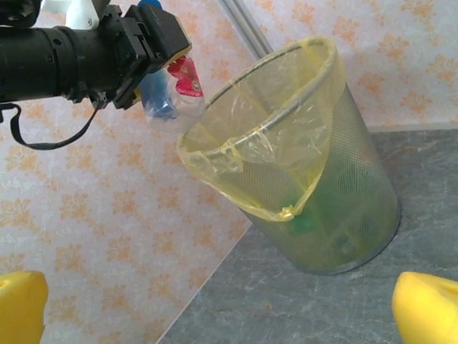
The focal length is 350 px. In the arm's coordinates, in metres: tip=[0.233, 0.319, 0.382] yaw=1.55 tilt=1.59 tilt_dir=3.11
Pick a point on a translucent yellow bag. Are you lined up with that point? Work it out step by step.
Translucent yellow bag: pixel (303, 148)
Where the gripper would land if lowered straight down: below the image
Error right in the image: about 0.028 m
Error up in the image: about 0.278 m
Image right, in the arm's axes = (cos(yaw), sin(yaw)) = (cos(1.55), sin(1.55)) = (0.021, 1.000)
Image up, in the arm's axes = (-sin(yaw), cos(yaw)) = (-1.000, 0.021)
Move = error right * image right + error up * image up = 0.028 * (0.021, 1.000) + 0.278 * (-1.000, 0.021) = (-0.277, 0.034) m
Goal = tip + move = (0.233, 0.319) + (-0.277, 0.034) = (-0.044, 0.353) m
Distance to move = sqrt((-0.277)^2 + 0.034^2) = 0.279 m
Lined up (within 0.02 m)? 0.279 >= 0.02, so no
